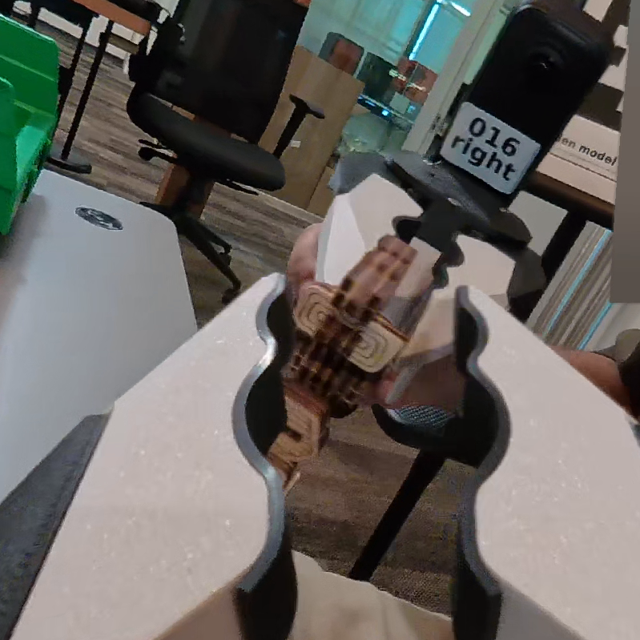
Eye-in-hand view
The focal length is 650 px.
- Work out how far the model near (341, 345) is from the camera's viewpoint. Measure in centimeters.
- 14.5 cm from the camera.
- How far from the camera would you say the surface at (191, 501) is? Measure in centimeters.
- 8.1 cm or so.
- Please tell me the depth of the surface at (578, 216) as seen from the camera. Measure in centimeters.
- Looks like 69.4 cm.
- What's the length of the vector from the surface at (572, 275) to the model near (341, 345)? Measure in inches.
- Approximately 126.8 in.
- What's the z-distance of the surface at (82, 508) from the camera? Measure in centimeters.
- Maybe 8.1 cm.
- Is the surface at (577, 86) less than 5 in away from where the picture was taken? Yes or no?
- no
